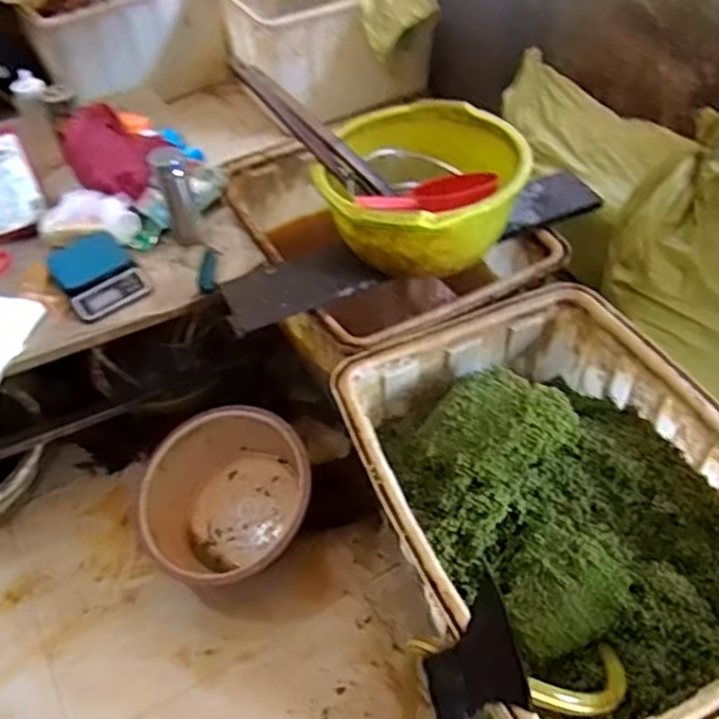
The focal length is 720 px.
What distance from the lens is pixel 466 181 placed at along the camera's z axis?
4.546 ft

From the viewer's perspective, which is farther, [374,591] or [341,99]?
[341,99]

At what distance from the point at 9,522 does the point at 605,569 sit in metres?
1.273

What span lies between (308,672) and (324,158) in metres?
0.987

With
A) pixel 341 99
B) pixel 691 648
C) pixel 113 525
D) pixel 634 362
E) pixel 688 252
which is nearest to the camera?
pixel 691 648

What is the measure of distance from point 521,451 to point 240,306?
0.604 m

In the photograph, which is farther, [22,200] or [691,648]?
[22,200]

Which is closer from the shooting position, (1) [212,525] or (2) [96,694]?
(2) [96,694]

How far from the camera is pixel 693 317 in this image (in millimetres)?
1425

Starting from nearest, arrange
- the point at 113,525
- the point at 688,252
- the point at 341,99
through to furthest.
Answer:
the point at 688,252 → the point at 113,525 → the point at 341,99

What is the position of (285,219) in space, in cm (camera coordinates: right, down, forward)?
(-19.8, -37.4, 190.3)

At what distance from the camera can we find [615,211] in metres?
1.642

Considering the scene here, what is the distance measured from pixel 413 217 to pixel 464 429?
0.379 m

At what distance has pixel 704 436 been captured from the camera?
1.193 m

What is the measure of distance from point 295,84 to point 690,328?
172.2cm

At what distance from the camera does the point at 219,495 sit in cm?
159.2

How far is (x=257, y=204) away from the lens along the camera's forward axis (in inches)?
74.07

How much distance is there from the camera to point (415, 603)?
145.6cm

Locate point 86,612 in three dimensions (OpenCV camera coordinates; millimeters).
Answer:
(-556, 516, 1458)

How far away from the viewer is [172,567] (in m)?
1.452

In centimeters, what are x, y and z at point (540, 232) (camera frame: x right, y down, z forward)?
(38.3, -26.9, 151.1)

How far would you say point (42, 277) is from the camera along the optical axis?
156.1cm

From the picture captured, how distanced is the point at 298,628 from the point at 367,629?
0.450 feet
